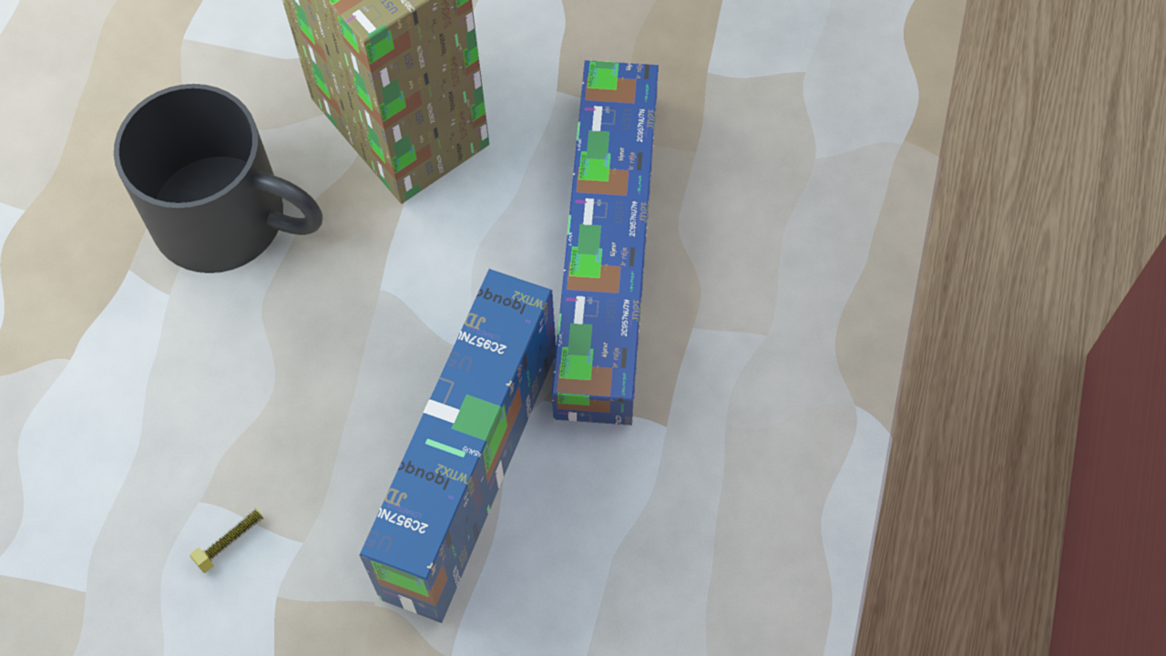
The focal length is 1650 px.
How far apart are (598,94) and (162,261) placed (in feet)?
0.91

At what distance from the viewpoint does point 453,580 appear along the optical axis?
877 mm

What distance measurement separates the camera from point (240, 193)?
3.015 ft

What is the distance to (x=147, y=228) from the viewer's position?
3.165ft

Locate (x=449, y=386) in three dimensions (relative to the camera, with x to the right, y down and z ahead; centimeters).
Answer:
(-6.9, 3.0, 85.4)

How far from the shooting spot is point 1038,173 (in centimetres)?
170.1

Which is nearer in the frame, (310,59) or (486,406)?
(486,406)

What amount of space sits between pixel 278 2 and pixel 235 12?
0.03 metres

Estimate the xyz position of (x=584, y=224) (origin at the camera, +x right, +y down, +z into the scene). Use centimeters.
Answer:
(0.1, -5.9, 94.4)

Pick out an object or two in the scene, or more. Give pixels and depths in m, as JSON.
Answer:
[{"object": "bolt", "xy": [224, 542], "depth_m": 0.898}, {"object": "box", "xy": [606, 245], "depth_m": 0.938}]

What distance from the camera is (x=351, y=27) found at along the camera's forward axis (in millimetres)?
844

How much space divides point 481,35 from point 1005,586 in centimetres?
77.9

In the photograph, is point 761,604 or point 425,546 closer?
point 425,546

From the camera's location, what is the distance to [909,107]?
3.344 feet

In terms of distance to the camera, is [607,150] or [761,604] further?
[607,150]

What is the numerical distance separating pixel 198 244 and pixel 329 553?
0.19 meters

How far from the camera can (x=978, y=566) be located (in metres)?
1.53

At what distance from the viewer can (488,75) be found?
1.03m
